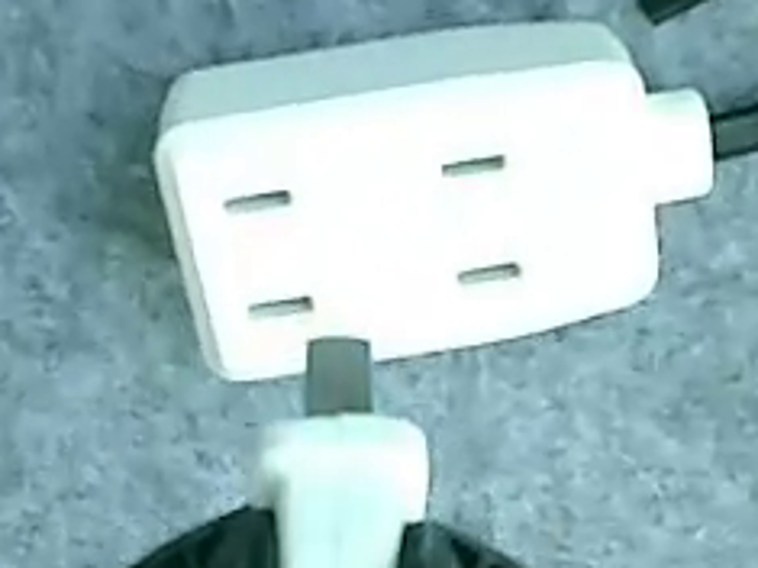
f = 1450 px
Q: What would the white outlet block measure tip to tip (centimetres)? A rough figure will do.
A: around 6 cm
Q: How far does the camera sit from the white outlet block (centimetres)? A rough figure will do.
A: around 15 cm
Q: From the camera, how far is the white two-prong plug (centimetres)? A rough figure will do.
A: around 13 cm
